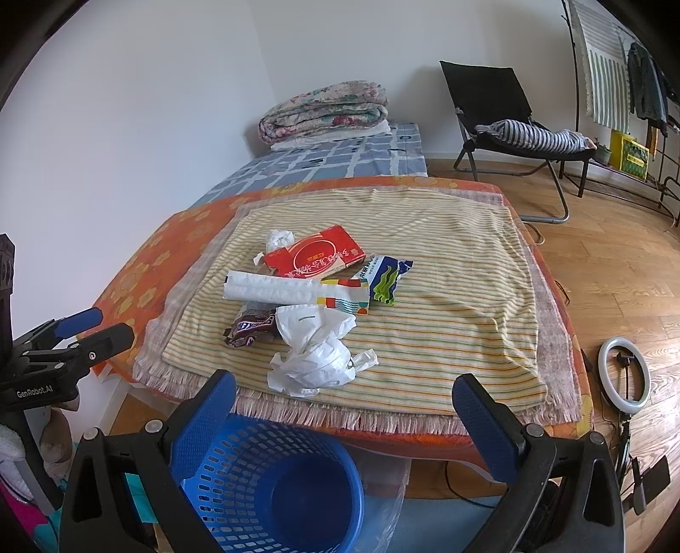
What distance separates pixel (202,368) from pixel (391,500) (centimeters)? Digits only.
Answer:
41.6
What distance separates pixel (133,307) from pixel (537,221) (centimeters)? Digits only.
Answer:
153.5
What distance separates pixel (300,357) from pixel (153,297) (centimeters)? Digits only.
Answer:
46.6
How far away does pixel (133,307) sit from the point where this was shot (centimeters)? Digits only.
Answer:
48.1
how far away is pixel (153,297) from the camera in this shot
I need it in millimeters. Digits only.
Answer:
480
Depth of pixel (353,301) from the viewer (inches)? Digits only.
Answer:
12.4
